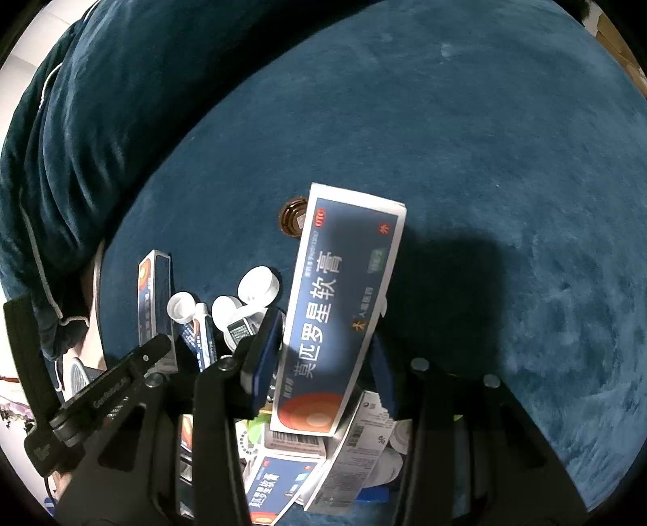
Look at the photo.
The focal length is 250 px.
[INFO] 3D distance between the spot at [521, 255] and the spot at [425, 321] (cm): 8
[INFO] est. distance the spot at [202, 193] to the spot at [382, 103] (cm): 20
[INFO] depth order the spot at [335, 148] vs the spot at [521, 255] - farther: spot at [335, 148]
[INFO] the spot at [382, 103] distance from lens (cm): 17
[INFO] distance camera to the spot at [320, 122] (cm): 19
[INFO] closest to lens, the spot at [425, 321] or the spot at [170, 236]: spot at [425, 321]
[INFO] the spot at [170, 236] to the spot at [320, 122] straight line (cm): 20
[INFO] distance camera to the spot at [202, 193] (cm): 23
